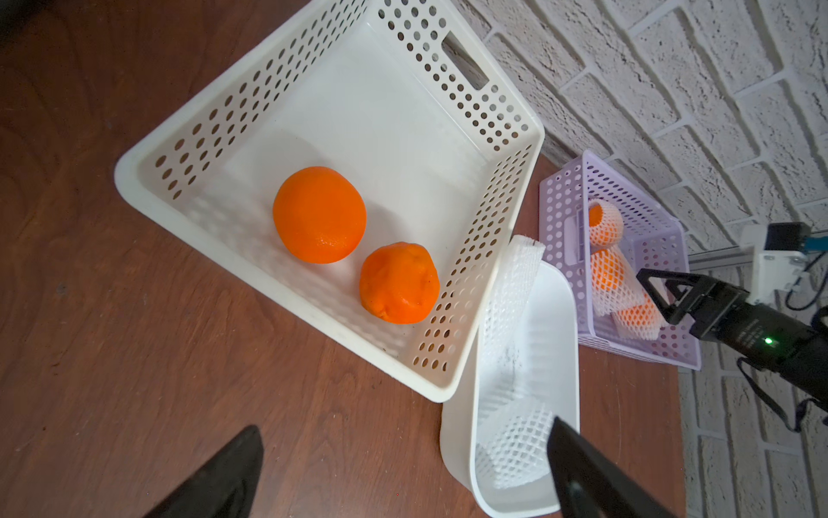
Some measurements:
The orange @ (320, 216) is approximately 7.4 cm in width.
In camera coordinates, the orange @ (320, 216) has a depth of 23.5 cm.
